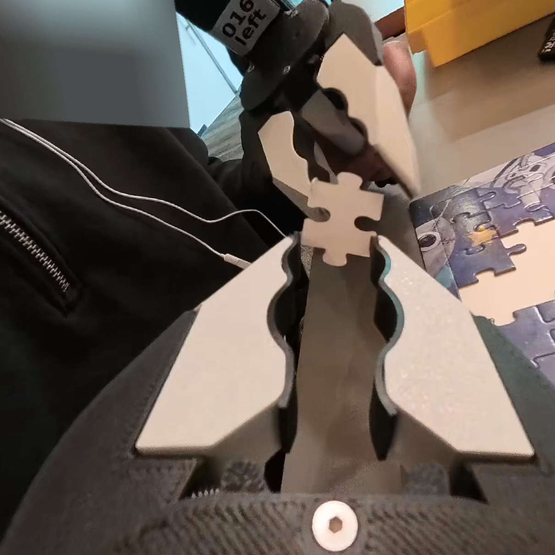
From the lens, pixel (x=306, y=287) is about 11in away.
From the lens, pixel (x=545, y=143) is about 9in away.
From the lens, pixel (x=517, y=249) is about 7in away.
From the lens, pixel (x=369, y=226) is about 11in away.
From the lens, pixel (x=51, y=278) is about 9in away.
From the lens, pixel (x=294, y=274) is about 5in away.
